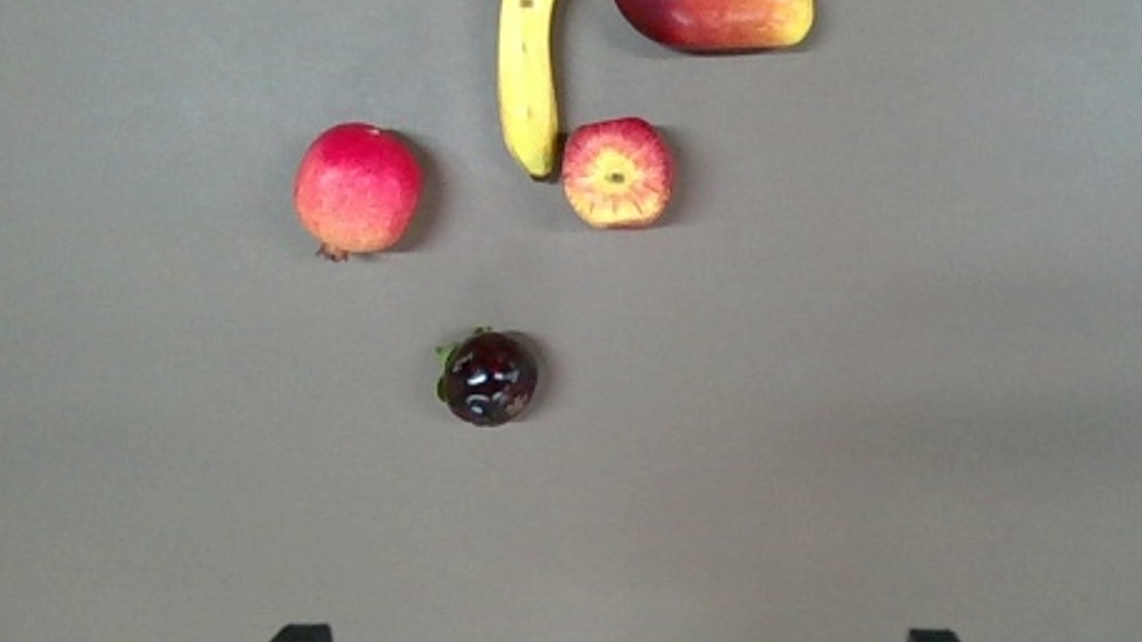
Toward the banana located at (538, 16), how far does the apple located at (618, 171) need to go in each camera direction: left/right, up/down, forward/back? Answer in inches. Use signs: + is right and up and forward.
-1.9, +3.8, +0.6
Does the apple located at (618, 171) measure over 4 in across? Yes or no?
no
